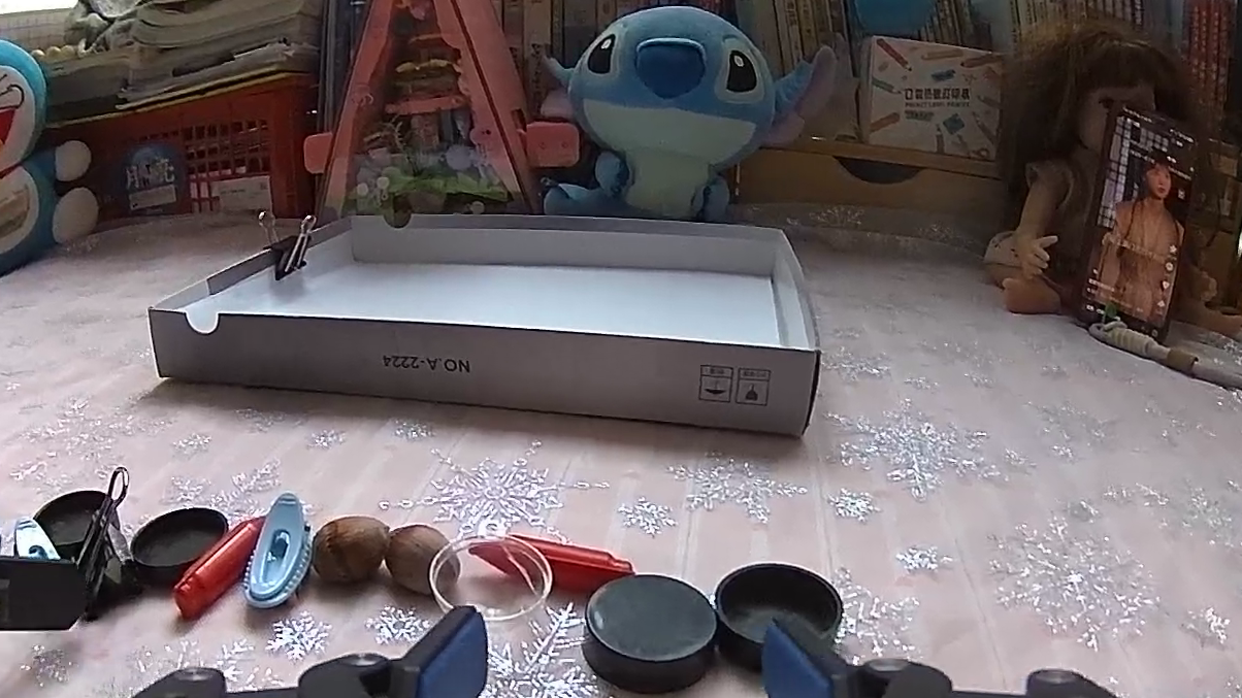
If the two objects were actually the same size, which would look bigger in the image, the black round lid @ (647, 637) or the doll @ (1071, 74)?
(A) the doll
(B) the black round lid
(B) the black round lid

If this photo were printed across a two-page spread, which page would the doll be on, right or left?
(A) right
(B) left
(A) right

To get the black round lid sharp after focusing on the doll, would the focus have to move closer in?
(A) yes
(B) no
(A) yes

A person stands opposite the camera, facing it. Is 'reach left from the doll' the right advice for getting the black round lid?
(A) yes
(B) no
(B) no

